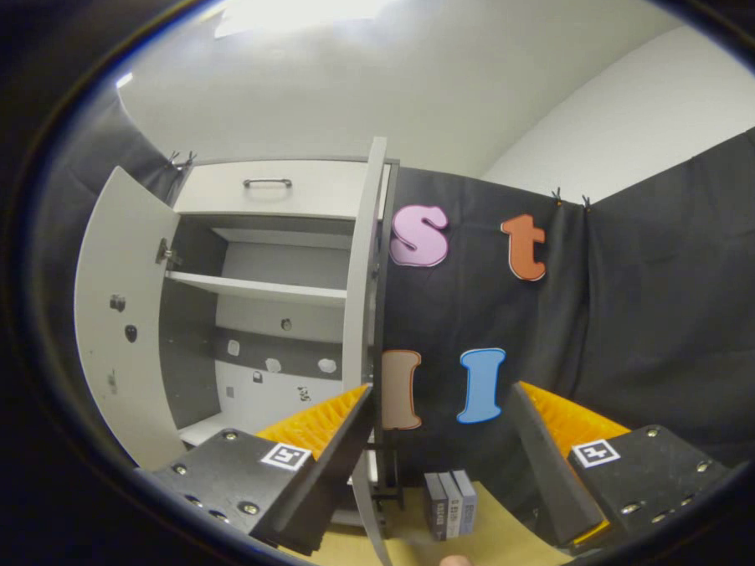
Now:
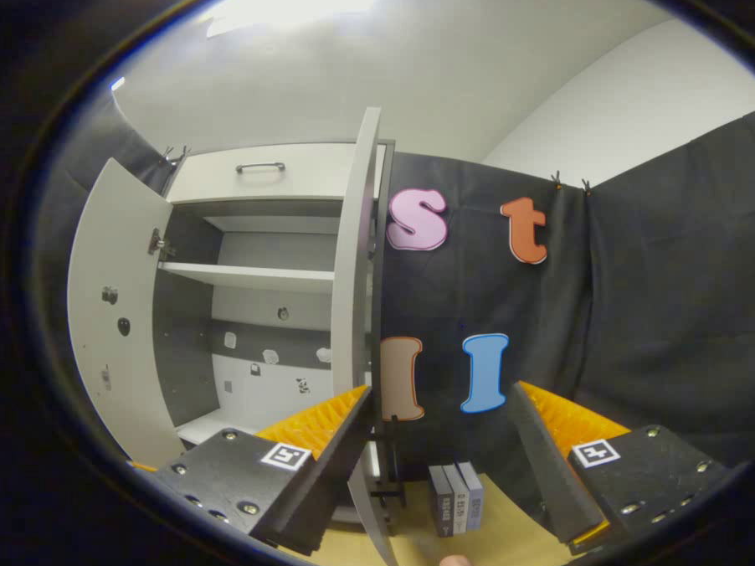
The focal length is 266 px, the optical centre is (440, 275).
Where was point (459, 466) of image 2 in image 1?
[453, 474]
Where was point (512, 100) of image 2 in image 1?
[515, 114]
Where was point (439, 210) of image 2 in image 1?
[440, 227]
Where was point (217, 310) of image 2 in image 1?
[221, 318]
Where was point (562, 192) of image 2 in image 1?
[563, 208]
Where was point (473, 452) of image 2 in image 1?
[467, 461]
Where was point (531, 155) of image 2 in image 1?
[532, 170]
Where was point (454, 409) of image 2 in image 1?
[451, 419]
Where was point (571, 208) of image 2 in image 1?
[570, 225]
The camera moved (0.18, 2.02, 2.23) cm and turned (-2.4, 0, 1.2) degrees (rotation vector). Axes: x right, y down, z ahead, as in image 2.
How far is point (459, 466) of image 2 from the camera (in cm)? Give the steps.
In image 1: (453, 474)
Lens distortion: too large to triangulate
Depth by eye ≈ 48.2 cm
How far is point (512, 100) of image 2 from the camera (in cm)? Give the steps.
In image 1: (515, 114)
Lens distortion: too large to triangulate
Depth by eye ≈ 148.4 cm
